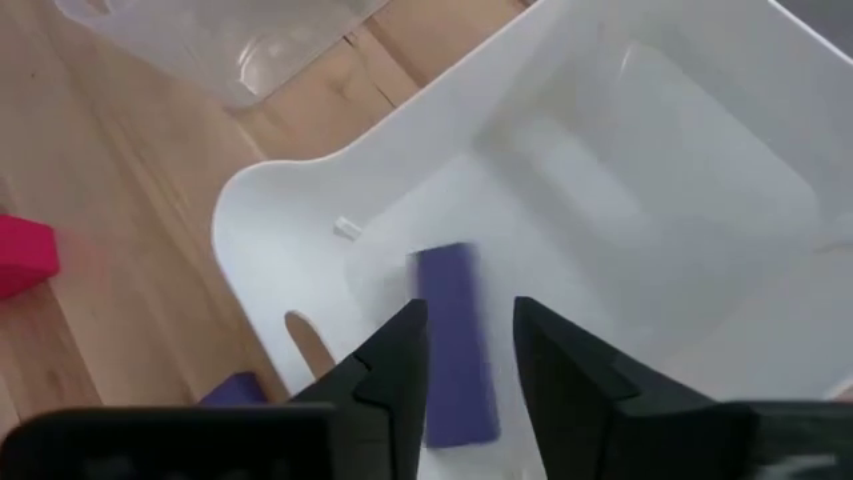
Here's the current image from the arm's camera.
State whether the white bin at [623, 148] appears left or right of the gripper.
right
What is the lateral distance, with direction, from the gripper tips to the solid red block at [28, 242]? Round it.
22 centimetres to the left
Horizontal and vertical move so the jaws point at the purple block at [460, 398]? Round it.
0 centimetres to the left, 6 centimetres down
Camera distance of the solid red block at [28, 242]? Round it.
22 centimetres
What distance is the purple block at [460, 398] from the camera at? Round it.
16 centimetres
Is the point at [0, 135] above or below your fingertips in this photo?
above
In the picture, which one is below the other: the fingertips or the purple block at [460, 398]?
the purple block at [460, 398]
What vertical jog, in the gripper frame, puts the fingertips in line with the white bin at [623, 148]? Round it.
3 centimetres up
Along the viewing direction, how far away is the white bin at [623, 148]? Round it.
19 centimetres
